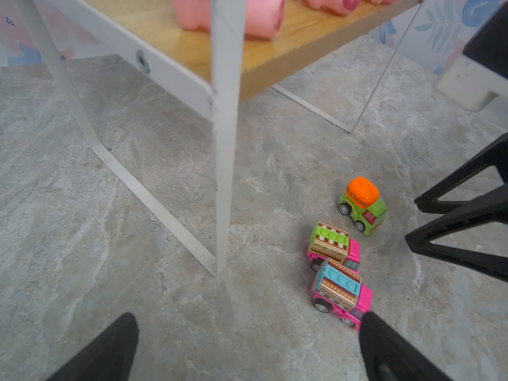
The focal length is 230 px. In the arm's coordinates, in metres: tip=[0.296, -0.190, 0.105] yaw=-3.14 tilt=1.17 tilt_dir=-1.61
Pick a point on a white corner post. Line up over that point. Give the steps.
White corner post: at (220, 15)
Where the gripper would land: (233, 357)
Error right in the picture ≈ -0.015 m
Error up in the picture ≈ 0.047 m
Picture right, in the arm's axes = (cos(yaw), sin(yaw)) = (cos(-3.14), sin(-3.14)) = (-1.000, -0.002)
Picture up, in the arm's axes = (-sin(yaw), cos(yaw)) = (0.002, -1.000)
Move = error right · picture right + error up · picture up = -0.015 · (-1.000, -0.002) + 0.047 · (0.002, -1.000) = (0.015, -0.047) m
New position = tip + move = (0.296, -0.190) + (0.015, -0.047) = (0.311, -0.237) m
Length of the move = √(0.015² + (-0.047)²) = 0.049 m
Already lined up (within 0.02 m)? 0.049 ≥ 0.02, so no
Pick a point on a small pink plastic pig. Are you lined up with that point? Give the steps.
Small pink plastic pig: at (259, 25)
Where the gripper would land: (233, 357)
Error right in the picture ≈ -0.003 m
Error up in the picture ≈ 0.082 m
Picture right, in the arm's axes = (cos(yaw), sin(yaw)) = (cos(-3.14), sin(-3.14)) = (-1.000, -0.002)
Picture up, in the arm's axes = (-sin(yaw), cos(yaw)) = (0.002, -1.000)
Move = error right · picture right + error up · picture up = -0.003 · (-1.000, -0.002) + 0.082 · (0.002, -1.000) = (0.003, -0.082) m
New position = tip + move = (0.296, -0.190) + (0.003, -0.082) = (0.299, -0.272) m
Length of the move = √(0.003² + (-0.082)²) = 0.082 m
Lined up (within 0.02 m)? 0.082 ≥ 0.02, so no
